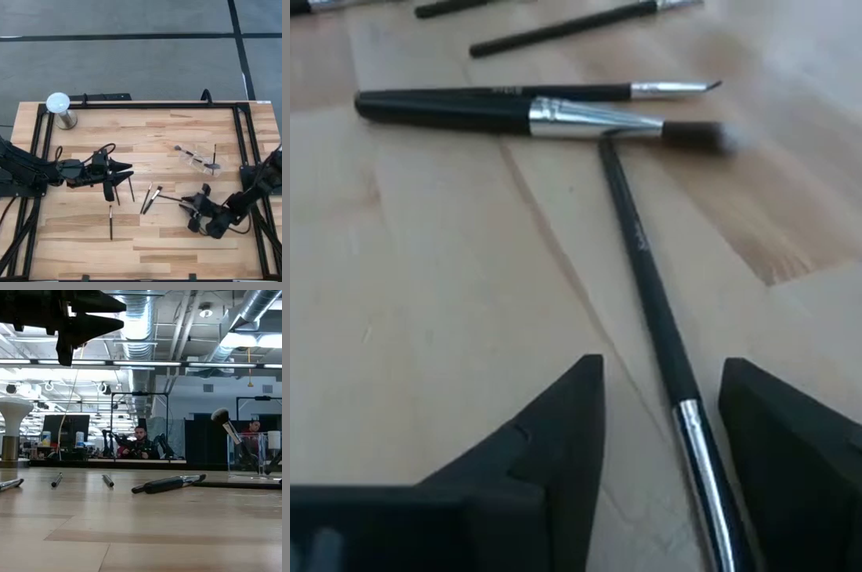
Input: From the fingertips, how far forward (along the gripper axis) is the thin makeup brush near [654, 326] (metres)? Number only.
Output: 0.023
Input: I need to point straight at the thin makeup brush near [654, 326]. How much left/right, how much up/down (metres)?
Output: left 0.001 and up 0.001
